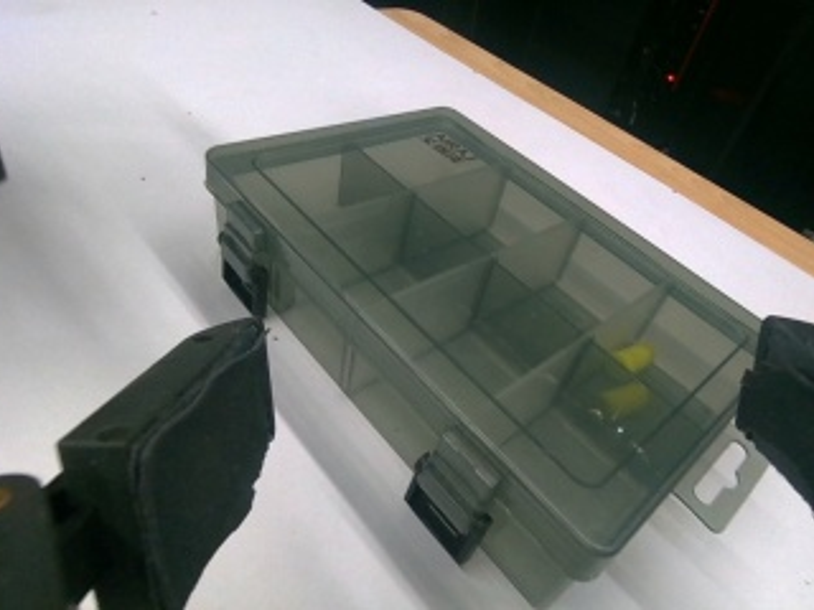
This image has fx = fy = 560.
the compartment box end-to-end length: 21 cm.
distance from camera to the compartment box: 23 cm.
